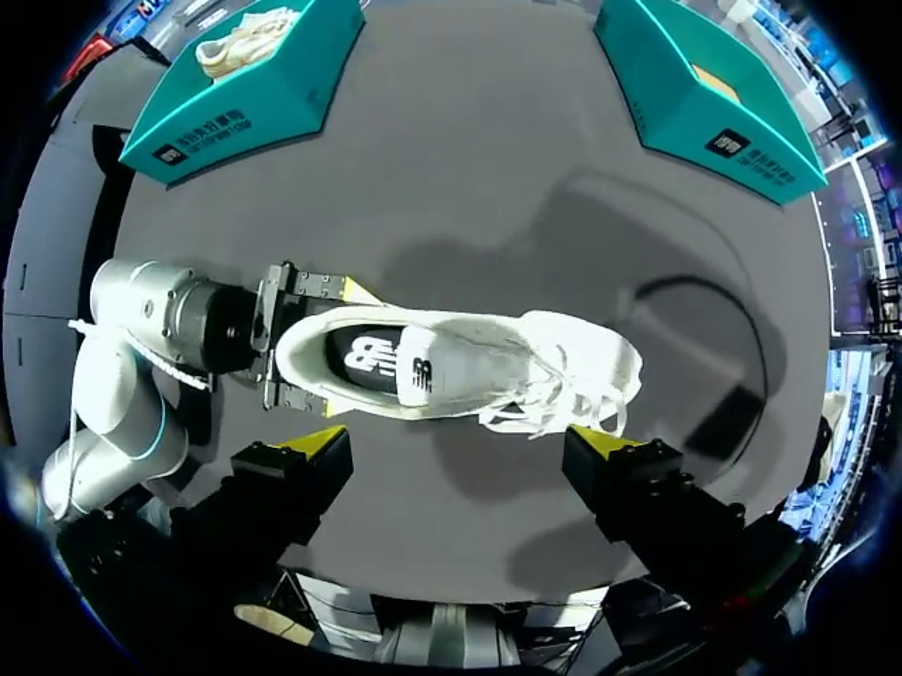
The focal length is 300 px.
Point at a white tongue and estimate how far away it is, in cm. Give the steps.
Pixel: (443, 366)
Edges: (396, 366), (526, 366)
Size in the image = 526 − 396 = 130 px
Actual size ≈ 8.5 cm
Distance from the camera = focal length × actual size ÷ size in the image = 300 × 8.5 ÷ 130 = 19.6 cm
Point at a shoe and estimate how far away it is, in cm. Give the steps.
Pixel: (537, 373)
Edges: (456, 416), (460, 313)
Size in the image = √((460 − 456)² + (416 − 313)²) = 103 px
Actual size ≈ 6.7 cm
Distance from the camera = focal length × actual size ÷ size in the image = 300 × 6.7 ÷ 103 = 19.5 cm
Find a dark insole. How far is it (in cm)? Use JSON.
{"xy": [361, 352], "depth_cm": 24.1}
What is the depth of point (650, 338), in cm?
27.2
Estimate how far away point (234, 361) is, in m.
0.186
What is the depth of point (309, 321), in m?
0.178
